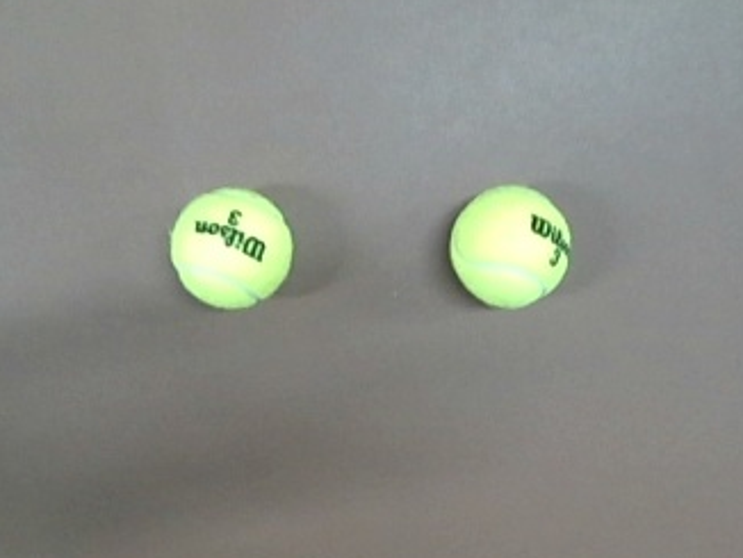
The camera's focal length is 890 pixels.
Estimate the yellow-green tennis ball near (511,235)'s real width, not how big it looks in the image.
Somewhere near 6.5 cm.
